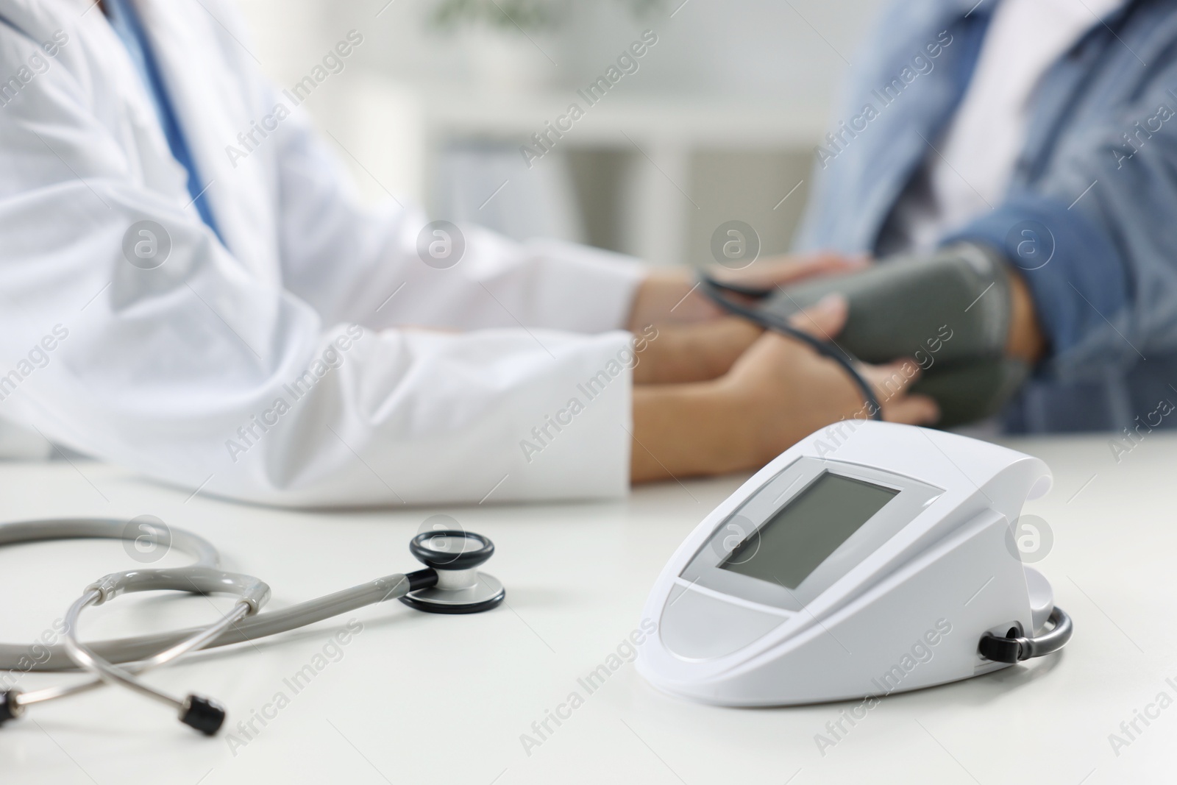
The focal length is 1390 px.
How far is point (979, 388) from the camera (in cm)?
80.7
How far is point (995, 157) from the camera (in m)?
1.01
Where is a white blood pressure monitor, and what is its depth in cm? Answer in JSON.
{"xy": [853, 572], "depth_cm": 50.2}
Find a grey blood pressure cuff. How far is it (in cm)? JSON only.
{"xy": [927, 323], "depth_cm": 79.8}
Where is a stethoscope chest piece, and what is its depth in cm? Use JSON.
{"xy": [454, 573], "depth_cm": 57.2}
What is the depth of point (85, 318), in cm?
63.8
